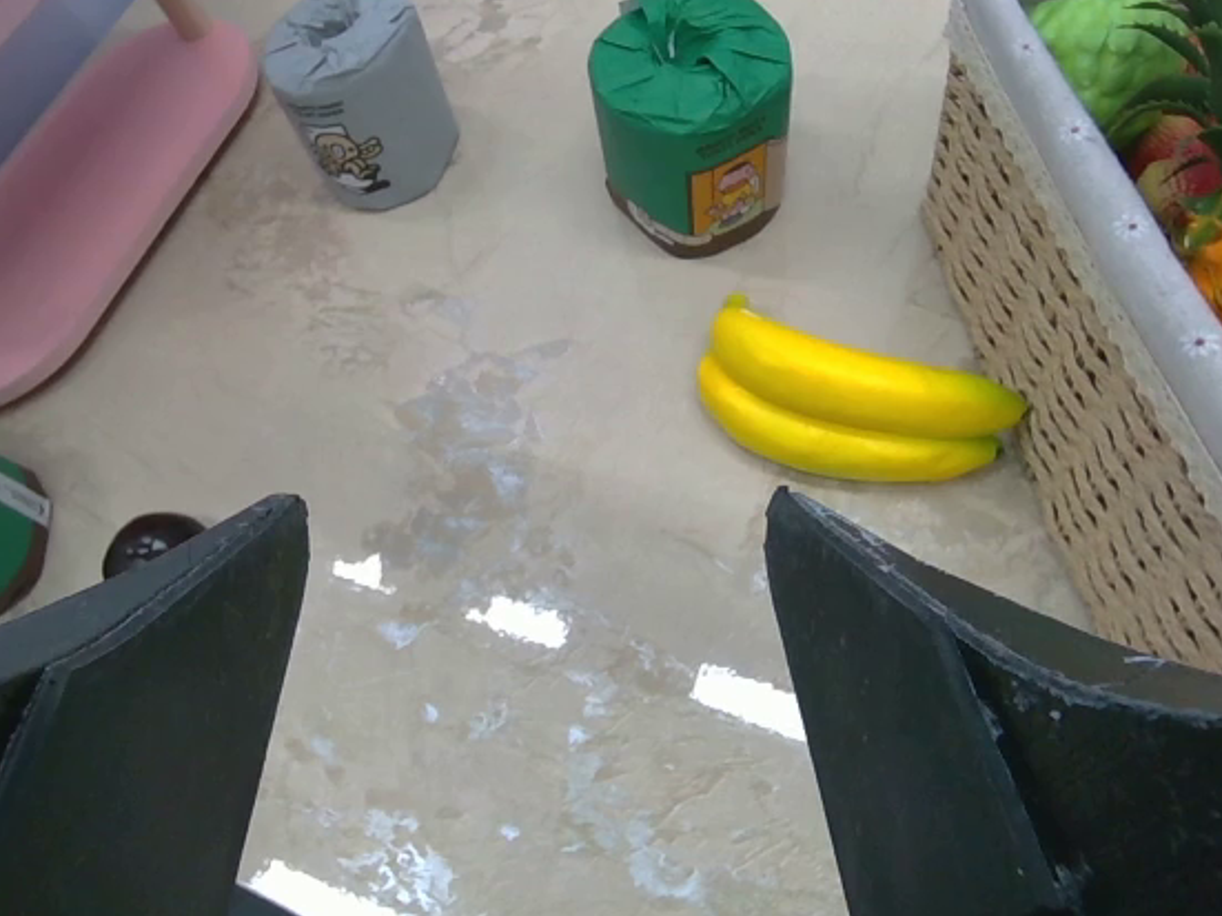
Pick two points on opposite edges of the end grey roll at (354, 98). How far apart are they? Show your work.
True size ≈ 9.9 cm
Edge pixels: (297, 127), (432, 60)
Apparent size = √((432 - 297)² + (127 - 60)²) = 151 px
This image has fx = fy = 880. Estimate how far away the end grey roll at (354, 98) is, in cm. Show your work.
Depth = focal length · true size / apparent size = 880 · 9.9 / 151 = 57.7 cm
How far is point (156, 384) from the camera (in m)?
0.599
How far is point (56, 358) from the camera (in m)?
0.603
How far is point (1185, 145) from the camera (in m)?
0.307
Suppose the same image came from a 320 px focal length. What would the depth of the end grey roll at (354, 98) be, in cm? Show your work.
Depth = focal length · true size / apparent size = 320 · 9.9 / 151 = 21.0 cm
